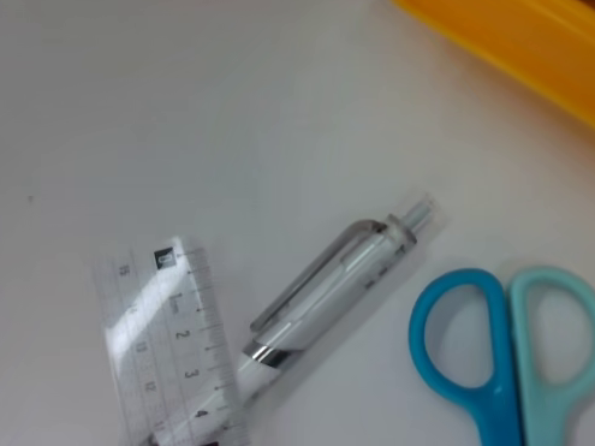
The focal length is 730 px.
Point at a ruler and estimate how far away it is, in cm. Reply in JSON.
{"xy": [162, 325], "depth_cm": 19.4}
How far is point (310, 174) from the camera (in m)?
0.210
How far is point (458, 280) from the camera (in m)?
0.196
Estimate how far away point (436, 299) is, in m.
0.196
